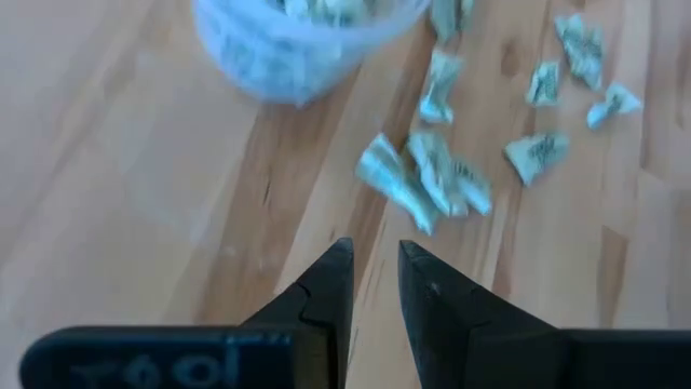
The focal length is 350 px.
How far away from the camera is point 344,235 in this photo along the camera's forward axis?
196 mm

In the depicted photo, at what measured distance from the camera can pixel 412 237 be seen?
8.33 inches

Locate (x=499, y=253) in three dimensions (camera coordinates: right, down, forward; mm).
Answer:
(101, 37, 233)

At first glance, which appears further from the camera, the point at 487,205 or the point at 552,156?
the point at 552,156

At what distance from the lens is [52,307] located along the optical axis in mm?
144

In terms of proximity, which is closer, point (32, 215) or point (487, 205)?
point (32, 215)

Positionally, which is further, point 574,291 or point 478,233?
point 574,291

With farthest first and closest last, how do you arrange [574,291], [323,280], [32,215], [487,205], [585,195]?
1. [585,195]
2. [574,291]
3. [487,205]
4. [32,215]
5. [323,280]

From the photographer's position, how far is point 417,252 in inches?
3.73

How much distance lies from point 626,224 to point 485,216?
14.9cm

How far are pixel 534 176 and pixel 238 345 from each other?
267 millimetres

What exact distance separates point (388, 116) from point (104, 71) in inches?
6.06

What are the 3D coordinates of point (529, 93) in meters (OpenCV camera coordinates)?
(0.138, -0.079, 0.263)

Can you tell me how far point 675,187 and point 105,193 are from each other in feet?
1.468

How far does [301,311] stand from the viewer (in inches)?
2.50

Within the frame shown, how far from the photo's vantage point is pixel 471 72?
25.5cm

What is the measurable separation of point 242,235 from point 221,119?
62mm

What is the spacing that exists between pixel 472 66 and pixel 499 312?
236 millimetres

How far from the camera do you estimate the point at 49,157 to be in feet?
0.503

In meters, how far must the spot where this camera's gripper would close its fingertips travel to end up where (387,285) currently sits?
0.096

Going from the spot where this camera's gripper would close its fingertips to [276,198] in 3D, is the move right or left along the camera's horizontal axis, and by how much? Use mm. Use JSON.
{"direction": "left", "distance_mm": 48}

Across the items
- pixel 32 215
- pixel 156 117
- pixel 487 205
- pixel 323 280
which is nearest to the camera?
pixel 323 280

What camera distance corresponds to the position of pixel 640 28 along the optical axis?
0.353 metres

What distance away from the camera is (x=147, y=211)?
16.3 cm

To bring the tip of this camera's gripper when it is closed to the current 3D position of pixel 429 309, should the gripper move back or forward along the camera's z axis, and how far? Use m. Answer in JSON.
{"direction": "back", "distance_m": 0.031}

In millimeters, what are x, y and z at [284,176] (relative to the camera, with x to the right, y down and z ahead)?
(-34, -12, 190)

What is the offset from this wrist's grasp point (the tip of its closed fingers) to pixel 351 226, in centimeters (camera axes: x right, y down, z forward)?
(-0.8, -0.3, 8.9)
